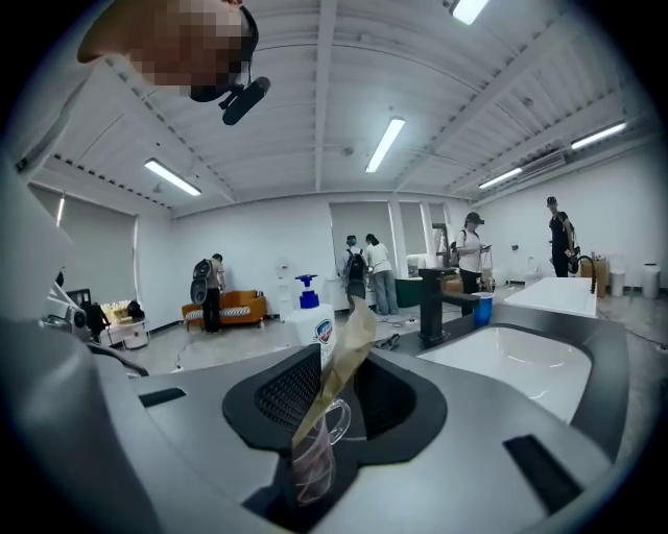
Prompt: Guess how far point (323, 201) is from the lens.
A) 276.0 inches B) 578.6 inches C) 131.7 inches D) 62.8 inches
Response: C

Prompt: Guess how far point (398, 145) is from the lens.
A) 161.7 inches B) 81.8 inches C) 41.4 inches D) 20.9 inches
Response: B

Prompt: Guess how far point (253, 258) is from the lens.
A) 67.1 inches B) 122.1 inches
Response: B

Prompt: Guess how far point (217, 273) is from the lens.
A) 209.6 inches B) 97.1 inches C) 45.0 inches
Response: B

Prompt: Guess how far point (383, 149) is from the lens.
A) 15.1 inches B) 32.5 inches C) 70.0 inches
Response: C

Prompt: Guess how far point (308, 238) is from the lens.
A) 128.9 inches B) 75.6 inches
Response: A

